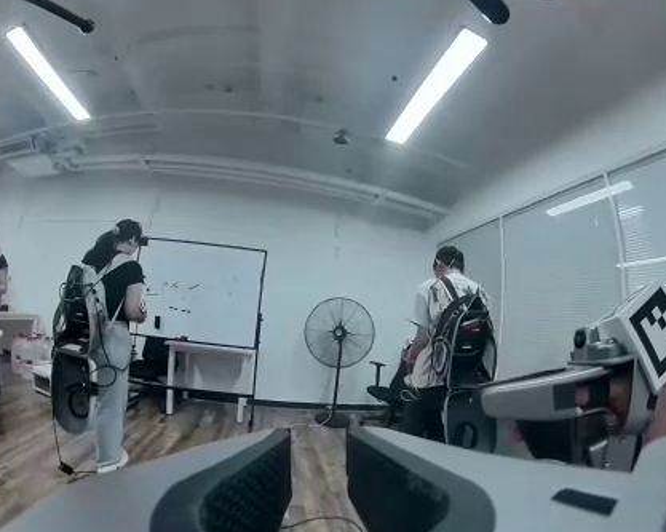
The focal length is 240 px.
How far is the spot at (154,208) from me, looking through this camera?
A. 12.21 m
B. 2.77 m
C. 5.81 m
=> B. 2.77 m
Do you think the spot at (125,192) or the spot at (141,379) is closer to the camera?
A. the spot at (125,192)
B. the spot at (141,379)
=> B. the spot at (141,379)
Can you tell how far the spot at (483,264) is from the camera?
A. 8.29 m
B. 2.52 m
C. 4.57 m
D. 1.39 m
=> B. 2.52 m
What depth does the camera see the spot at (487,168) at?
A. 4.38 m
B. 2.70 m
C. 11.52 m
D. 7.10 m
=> B. 2.70 m
